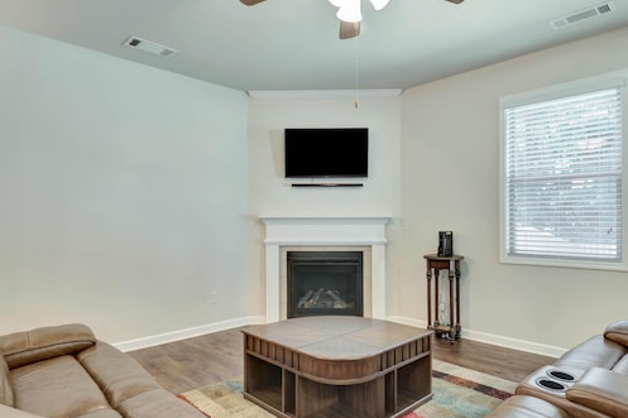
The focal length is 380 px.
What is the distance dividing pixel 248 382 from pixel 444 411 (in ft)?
4.23

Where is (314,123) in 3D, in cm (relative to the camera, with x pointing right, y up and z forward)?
(0, 102, 457)

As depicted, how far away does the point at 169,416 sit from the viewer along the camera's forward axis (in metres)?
1.37

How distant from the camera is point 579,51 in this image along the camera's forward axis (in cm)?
334

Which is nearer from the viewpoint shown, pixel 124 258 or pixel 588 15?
pixel 588 15

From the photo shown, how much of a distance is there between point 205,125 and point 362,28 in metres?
2.04

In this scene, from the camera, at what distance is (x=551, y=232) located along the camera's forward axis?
349 cm

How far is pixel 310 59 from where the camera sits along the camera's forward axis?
12.0 feet

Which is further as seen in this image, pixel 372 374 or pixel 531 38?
pixel 531 38

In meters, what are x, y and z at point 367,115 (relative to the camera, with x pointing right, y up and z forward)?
(0.64, 1.12, 4.60)

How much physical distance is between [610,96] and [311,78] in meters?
2.72

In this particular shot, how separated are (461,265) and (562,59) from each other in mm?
2120

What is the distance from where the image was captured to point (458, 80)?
4123 millimetres

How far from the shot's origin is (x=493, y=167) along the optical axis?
3844 mm

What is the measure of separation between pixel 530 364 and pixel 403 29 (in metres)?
2.99

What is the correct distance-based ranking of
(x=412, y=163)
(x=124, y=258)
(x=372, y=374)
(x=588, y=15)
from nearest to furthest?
(x=372, y=374), (x=588, y=15), (x=124, y=258), (x=412, y=163)

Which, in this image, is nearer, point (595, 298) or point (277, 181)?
point (595, 298)

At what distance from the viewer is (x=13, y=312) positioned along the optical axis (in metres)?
3.00

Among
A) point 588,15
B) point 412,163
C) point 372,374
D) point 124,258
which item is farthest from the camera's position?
point 412,163

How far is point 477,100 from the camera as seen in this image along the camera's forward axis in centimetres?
398

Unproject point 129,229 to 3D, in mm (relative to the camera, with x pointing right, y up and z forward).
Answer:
(-1786, -198, 3664)

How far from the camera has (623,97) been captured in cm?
311

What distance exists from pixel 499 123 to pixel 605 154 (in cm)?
94
